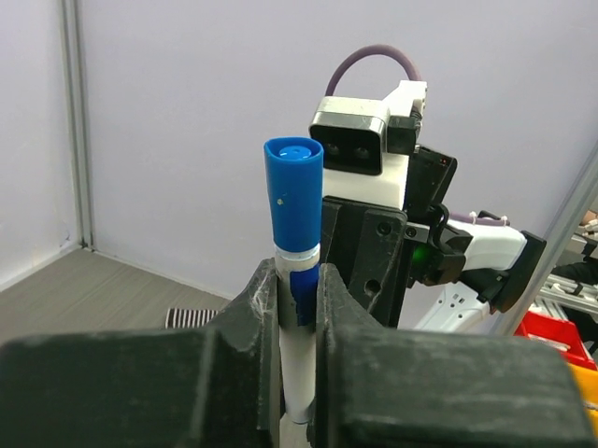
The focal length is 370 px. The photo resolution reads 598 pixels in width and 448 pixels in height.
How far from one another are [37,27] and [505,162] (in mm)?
902

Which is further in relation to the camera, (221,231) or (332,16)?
(221,231)

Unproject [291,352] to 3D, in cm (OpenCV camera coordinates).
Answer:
(-0.3, 4.7, 13.7)

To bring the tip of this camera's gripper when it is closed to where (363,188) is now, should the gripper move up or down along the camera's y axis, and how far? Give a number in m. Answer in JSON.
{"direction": "up", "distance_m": 0.039}

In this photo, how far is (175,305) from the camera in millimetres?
795

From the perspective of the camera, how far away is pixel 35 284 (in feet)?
2.524

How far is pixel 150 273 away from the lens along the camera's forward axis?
0.879m

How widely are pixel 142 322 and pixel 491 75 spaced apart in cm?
78.2

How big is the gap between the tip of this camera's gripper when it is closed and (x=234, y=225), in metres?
0.699

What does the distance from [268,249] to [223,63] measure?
396 mm

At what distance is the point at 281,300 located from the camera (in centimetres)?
12.4

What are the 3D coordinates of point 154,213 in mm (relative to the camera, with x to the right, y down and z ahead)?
(-346, -30, 876)

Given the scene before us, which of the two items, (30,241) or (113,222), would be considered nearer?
(30,241)

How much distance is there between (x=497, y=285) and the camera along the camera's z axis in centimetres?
49.8

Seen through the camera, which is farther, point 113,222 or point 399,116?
point 113,222

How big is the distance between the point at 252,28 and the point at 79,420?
739mm

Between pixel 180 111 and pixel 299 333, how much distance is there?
729 millimetres

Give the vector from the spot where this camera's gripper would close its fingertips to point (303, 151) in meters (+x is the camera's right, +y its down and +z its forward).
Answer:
(0.003, -0.036, -0.053)

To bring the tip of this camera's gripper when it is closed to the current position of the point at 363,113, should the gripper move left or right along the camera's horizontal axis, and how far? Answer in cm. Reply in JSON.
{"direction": "right", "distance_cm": 3.7}

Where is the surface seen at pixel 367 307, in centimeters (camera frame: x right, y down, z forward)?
(3.6, 4.3, 19.3)

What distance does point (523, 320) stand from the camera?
2.952 feet

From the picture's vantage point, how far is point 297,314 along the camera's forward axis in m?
0.126

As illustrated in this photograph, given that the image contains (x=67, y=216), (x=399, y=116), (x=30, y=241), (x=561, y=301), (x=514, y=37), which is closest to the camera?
(x=399, y=116)

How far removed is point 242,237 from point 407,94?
26.39 inches

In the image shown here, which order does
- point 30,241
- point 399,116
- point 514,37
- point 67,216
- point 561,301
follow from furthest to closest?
point 561,301, point 67,216, point 30,241, point 514,37, point 399,116

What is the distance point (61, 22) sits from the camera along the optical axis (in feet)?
2.385

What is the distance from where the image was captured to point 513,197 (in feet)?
2.165
